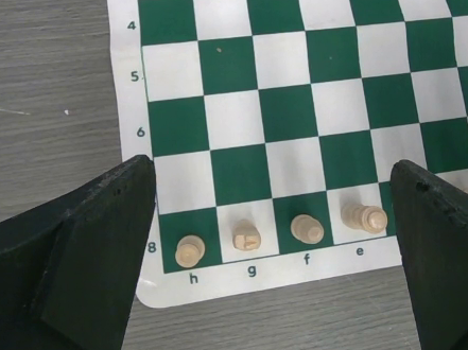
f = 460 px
approach-axis distance from fingertips to the board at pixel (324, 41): 6.5 inches
the board offset left or right of the fingertips: 1.4 inches right
